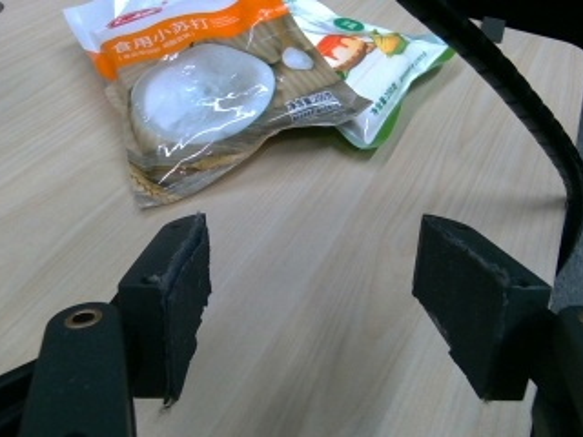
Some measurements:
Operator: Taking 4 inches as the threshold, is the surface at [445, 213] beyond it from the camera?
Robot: yes
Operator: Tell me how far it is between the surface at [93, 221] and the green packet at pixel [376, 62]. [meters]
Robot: ~0.212 meters
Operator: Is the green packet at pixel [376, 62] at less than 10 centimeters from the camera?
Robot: no
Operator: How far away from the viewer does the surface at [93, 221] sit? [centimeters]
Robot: ~21.3 centimeters
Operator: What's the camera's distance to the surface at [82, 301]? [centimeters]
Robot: ~18.4 centimeters
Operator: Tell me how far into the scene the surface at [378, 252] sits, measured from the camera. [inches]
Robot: ~8.2 inches
